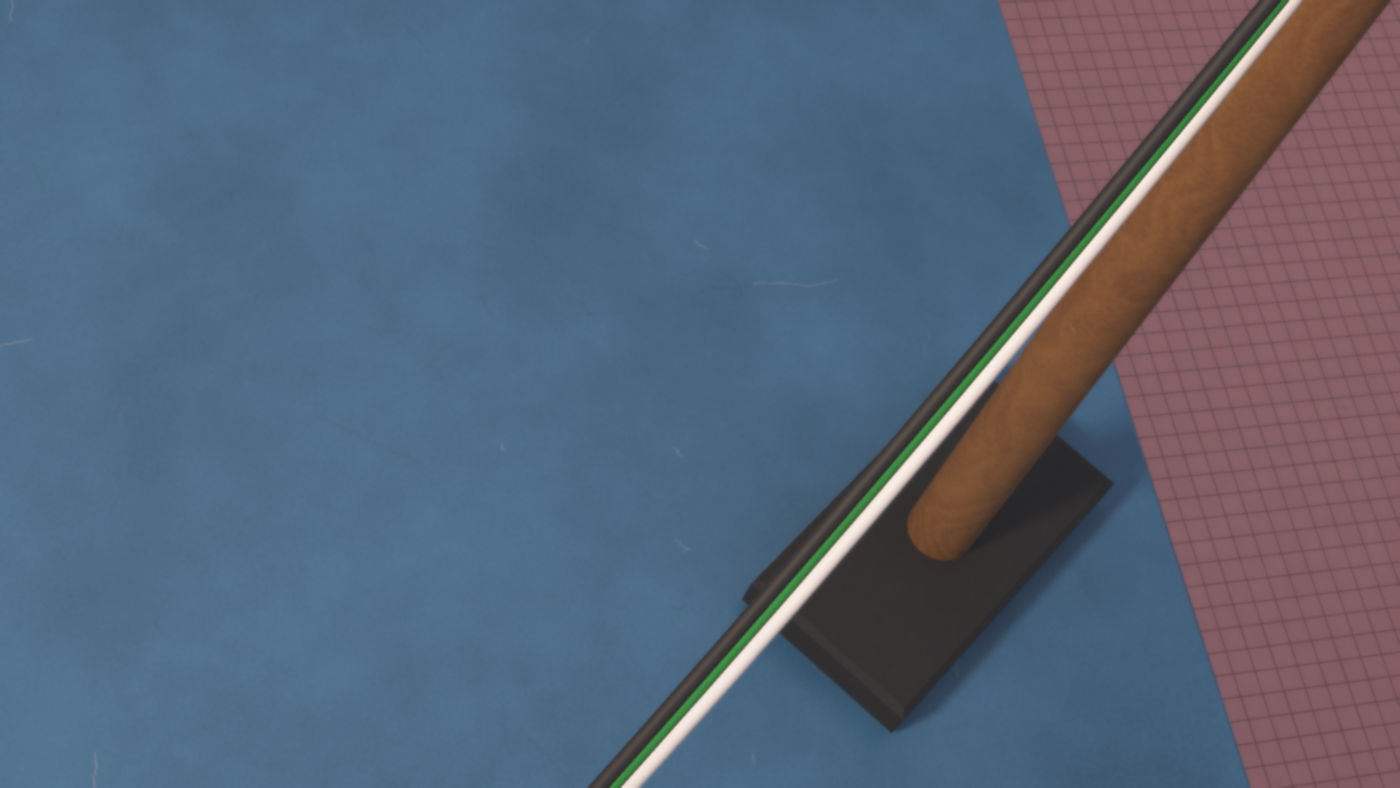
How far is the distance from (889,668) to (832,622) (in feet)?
0.07

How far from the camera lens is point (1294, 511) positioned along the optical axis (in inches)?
59.82

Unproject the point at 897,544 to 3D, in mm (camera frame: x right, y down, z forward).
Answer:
(56, 43, 701)

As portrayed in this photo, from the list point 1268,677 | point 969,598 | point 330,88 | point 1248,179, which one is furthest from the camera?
point 1268,677

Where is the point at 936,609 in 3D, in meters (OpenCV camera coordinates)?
(0.067, 0.061, 0.694)

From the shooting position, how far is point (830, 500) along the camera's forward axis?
720 millimetres

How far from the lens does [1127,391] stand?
1.53 metres

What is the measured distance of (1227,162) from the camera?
1.724 feet

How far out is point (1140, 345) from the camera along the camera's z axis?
5.093 feet

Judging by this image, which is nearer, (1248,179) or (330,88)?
(1248,179)

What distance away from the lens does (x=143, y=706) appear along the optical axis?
2.113 feet

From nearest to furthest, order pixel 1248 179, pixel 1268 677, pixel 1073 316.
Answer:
1. pixel 1248 179
2. pixel 1073 316
3. pixel 1268 677

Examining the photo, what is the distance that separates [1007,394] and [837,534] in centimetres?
19.6

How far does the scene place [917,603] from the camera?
694mm

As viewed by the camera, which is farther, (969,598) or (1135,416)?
(1135,416)

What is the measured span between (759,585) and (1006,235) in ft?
0.53

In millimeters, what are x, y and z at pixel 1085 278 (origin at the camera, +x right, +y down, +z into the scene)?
(91, -27, 583)

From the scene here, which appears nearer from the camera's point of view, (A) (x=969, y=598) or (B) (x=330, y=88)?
(A) (x=969, y=598)

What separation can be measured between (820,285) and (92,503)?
22.9 cm

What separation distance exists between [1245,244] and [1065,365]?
1.04 metres

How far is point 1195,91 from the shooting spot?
40.5 cm

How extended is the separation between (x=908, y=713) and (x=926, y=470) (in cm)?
7.6

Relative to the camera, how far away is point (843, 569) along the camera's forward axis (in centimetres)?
69.3
